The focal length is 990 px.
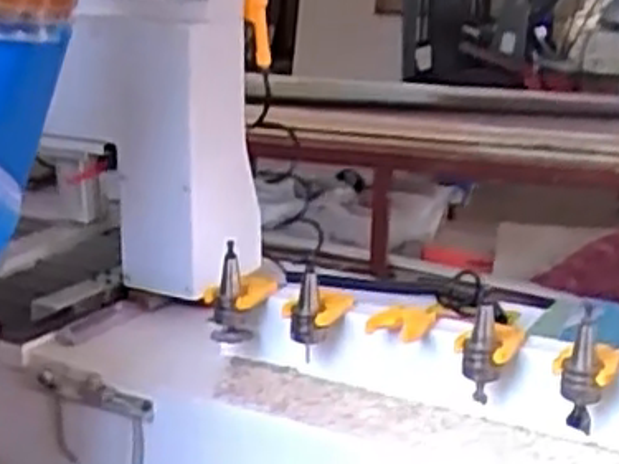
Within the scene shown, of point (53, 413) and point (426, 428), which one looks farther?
point (53, 413)

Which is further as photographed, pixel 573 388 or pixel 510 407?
pixel 510 407

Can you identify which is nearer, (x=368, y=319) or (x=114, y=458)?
(x=368, y=319)

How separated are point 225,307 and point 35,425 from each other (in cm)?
42.7

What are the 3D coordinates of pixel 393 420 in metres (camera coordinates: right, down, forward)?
(0.116, 0.259, 1.353)

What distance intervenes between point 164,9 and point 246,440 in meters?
0.73

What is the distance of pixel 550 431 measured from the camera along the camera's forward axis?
1314 mm

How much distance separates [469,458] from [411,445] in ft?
0.26

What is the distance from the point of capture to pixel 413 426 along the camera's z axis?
1.34m

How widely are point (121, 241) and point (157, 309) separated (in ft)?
0.82

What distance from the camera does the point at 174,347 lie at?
5.195ft

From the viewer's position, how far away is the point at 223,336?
4.762 feet

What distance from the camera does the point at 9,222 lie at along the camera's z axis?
1026 millimetres

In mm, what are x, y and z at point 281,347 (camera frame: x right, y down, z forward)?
(-40, 164, 1405)

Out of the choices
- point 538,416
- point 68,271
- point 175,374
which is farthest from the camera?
point 68,271

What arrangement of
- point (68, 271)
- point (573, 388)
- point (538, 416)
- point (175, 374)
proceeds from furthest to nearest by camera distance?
1. point (68, 271)
2. point (175, 374)
3. point (538, 416)
4. point (573, 388)

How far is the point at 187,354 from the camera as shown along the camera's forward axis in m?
1.55

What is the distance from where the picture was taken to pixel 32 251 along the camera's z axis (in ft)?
5.93

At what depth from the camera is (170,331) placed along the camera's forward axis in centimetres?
162.3

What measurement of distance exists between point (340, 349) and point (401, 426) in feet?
0.46

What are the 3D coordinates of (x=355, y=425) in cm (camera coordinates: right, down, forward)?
(6.4, 26.7, 136.0)

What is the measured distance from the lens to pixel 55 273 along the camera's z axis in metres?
1.83

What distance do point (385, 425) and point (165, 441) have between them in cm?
34.3
